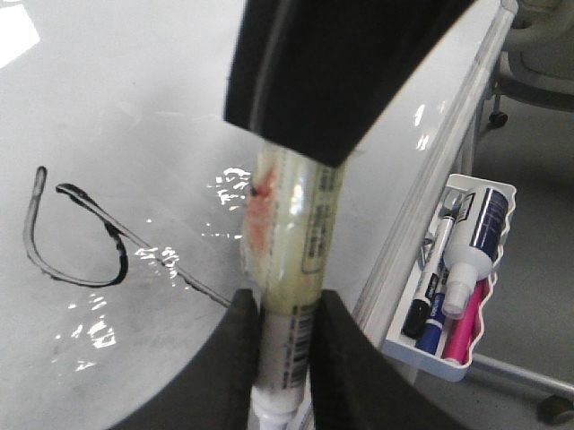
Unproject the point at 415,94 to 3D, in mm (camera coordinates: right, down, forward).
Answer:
(93, -75, 324)

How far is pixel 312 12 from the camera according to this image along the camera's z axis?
3.09 inches

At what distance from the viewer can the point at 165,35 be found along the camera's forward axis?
0.703 ft

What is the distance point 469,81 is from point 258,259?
0.325 metres

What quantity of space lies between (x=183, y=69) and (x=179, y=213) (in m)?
0.073

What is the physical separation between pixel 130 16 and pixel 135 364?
15.2cm

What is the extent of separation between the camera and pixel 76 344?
0.151 meters

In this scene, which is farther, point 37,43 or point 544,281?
point 544,281

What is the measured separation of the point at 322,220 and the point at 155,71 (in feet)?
0.467

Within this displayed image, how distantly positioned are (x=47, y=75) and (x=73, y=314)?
9.4 cm

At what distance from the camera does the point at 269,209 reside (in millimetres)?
99

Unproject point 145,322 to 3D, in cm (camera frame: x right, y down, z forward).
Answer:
(-5.3, 4.7, 16.5)

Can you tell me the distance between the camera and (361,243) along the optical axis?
9.50 inches

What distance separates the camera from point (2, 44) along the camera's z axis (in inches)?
6.72

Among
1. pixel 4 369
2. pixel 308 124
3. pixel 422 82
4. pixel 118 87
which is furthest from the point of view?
pixel 422 82

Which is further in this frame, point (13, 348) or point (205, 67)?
point (205, 67)

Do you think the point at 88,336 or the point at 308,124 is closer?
the point at 308,124

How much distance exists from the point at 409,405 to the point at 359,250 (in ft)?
0.564

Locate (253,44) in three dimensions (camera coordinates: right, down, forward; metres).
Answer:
(-0.007, -0.033, 0.095)

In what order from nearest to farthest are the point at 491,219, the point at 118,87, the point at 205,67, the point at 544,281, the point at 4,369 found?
the point at 4,369, the point at 118,87, the point at 205,67, the point at 491,219, the point at 544,281

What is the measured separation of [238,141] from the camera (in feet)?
0.711

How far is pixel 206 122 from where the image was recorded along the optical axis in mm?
210

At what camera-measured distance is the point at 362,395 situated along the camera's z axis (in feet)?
0.229
